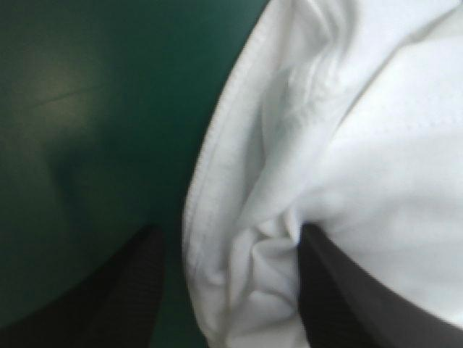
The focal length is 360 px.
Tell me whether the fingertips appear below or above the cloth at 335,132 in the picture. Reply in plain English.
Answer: The fingertips appear below the cloth at 335,132 in the picture.
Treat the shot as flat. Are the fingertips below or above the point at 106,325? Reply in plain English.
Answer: The fingertips appear above the point at 106,325 in the shot.
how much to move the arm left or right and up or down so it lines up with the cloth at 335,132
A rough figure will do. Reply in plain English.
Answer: Before approaching the cloth at 335,132, the arm must first move 3 cm right and 5 cm up.
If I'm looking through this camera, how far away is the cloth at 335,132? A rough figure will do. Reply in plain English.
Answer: In camera coordinates, the cloth at 335,132 has a depth of 9 cm.
